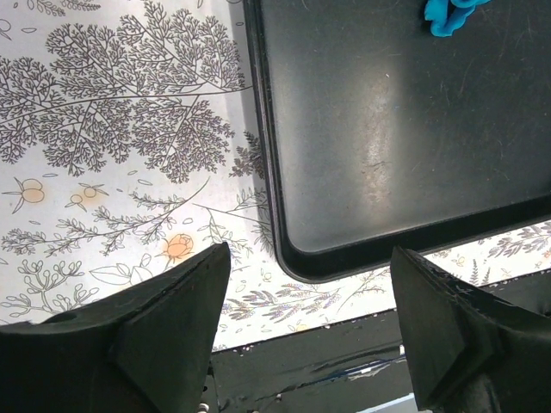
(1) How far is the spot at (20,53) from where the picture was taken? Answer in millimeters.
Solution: 216
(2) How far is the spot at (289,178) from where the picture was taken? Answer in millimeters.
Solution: 279
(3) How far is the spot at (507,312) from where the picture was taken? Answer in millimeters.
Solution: 76
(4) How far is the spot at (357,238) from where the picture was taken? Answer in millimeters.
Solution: 314
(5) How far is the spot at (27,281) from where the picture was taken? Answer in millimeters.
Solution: 256
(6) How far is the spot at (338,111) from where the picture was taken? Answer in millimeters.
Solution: 272
